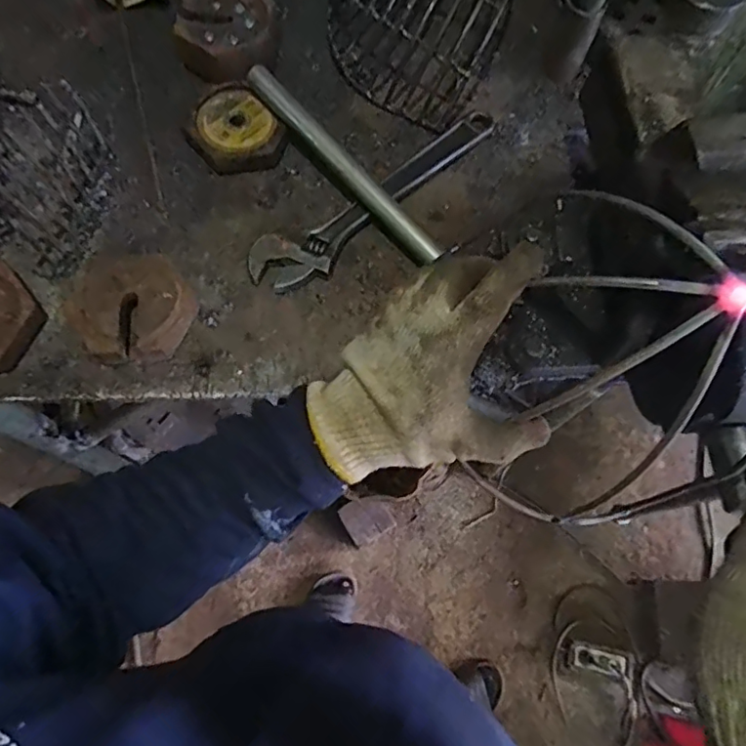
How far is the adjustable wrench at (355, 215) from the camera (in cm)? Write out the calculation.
Opposite edges: (249, 278), (491, 133)
Actual size across the view: about 27.9 cm
Size in the image = sqrt((491 - 249)^2 + (278 - 133)^2) = 282 px
Focal length: about 550 px
Distance = focal length * actual size / size in the image = 550 * 27.9 / 282 = 54.4 cm
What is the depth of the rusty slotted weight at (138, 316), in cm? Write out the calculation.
Opposite edges: (63, 309), (198, 309)
Actual size across the view: about 11.9 cm
Size in the image = 198 - 63 = 135 px
Distance = focal length * actual size / size in the image = 550 * 11.9 / 135 = 48.5 cm
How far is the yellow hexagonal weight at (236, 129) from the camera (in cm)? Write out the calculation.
Opposite edges: (206, 96), (273, 168)
Actual size across the view: about 10.1 cm
Size in the image = sqrt((273 - 206)^2 + (168 - 96)^2) = 98 px
Distance = focal length * actual size / size in the image = 550 * 10.1 / 98 = 56.7 cm
